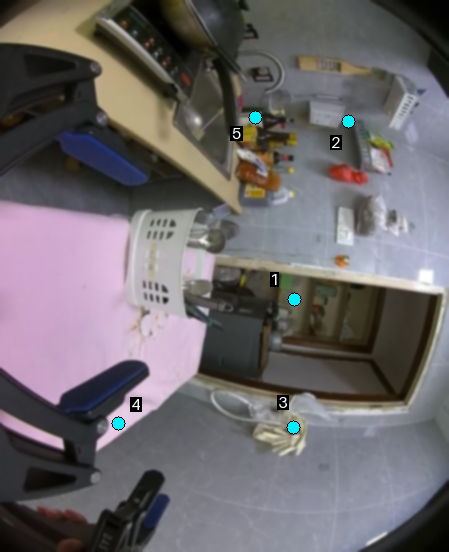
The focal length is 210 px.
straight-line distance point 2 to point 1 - 181.8 centimetres.
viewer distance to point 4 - 35.8 centimetres.
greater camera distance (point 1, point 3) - Point 1.
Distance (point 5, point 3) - 141.6 centimetres.
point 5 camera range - 70.9 centimetres.
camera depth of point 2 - 66.1 centimetres.
